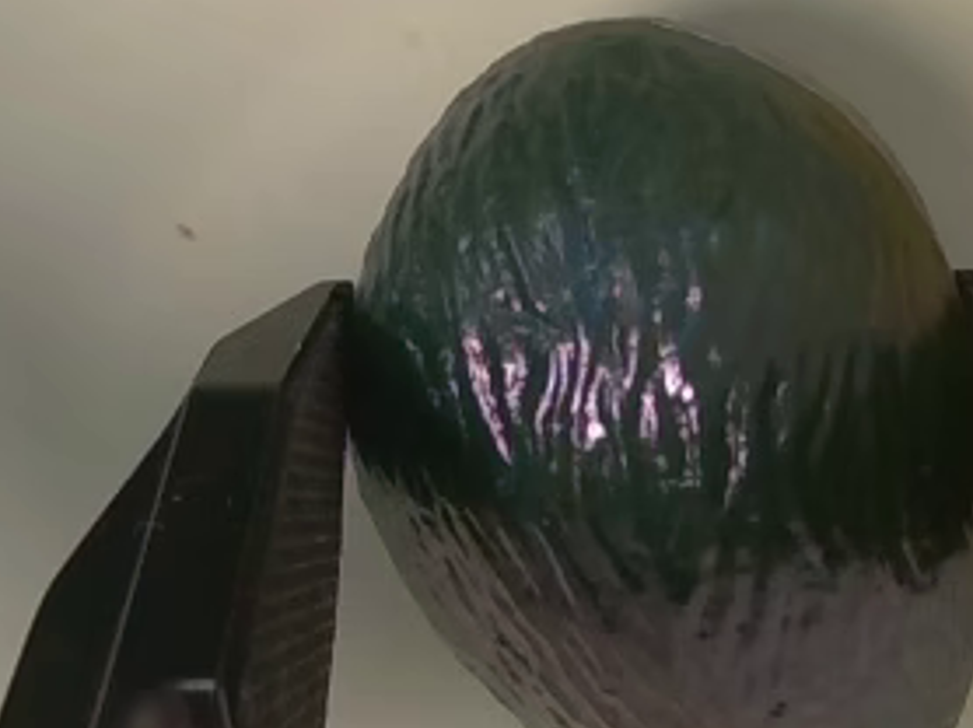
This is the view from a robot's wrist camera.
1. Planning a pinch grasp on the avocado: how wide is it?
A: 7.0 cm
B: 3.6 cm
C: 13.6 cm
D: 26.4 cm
A
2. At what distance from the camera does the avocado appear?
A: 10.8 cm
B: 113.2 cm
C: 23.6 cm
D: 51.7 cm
A
